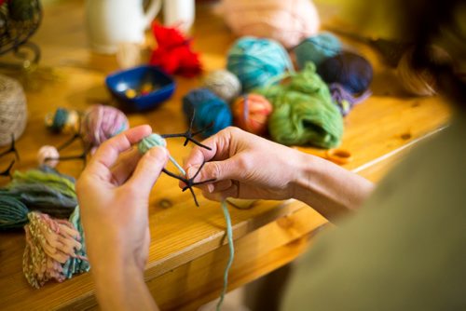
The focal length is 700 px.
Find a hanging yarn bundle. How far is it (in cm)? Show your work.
Location: (304, 112)
Edge pixels: (282, 85), (331, 147)
Size in the image = √((331 − 282)² + (147 − 85)²) = 79 px
Real size ≈ 11.3 cm
Depth = focal length × real size / size in the image = 700 × 11.3 / 79 = 100.1 cm
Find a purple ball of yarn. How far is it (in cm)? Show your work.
Location: (347, 72)
Edge pixels: (319, 65), (371, 77)
Size in the image = √((371 − 319)² + (77 − 65)²) = 53 px
Real size ≈ 8.4 cm
Depth = focal length × real size / size in the image = 700 × 8.4 / 53 = 110.9 cm
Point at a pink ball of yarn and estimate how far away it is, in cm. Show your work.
Location: (102, 124)
Edge pixels: (82, 132), (124, 114)
Size in the image = √((124 − 82)² + (132 − 114)²) = 46 px
Real size ≈ 6.4 cm
Depth = focal length × real size / size in the image = 700 × 6.4 / 46 = 97.4 cm
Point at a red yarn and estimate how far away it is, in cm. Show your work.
Location: (174, 52)
Edge pixels: (152, 24), (195, 74)
Size in the image = √((195 − 152)² + (74 − 24)²) = 66 px
Real size ≈ 10.8 cm
Depth = focal length × real size / size in the image = 700 × 10.8 / 66 = 114.5 cm
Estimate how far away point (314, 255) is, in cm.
67.8
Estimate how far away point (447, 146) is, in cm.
65.5
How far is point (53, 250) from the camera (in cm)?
82.6
